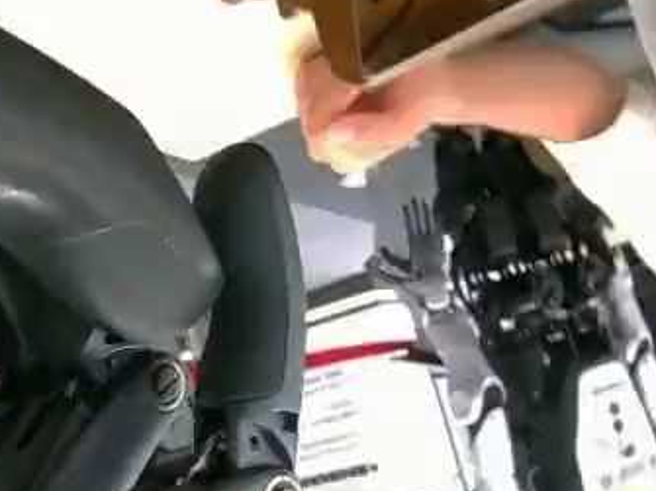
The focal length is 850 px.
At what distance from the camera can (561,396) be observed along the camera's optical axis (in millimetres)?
2022

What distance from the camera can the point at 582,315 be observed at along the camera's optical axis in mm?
2152

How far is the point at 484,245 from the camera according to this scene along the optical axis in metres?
2.11

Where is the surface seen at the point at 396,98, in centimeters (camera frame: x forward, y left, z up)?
(54.5, -4.0, 8.9)

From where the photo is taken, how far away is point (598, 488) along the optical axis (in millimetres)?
1975

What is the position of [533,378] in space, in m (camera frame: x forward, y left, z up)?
(2.041, -0.475, -0.315)

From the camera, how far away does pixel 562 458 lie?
1.98 meters

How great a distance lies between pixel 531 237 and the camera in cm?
216.1

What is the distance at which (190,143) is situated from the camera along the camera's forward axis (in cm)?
64.8

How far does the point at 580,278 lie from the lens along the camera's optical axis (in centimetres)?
217.7

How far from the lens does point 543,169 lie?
2.27 m
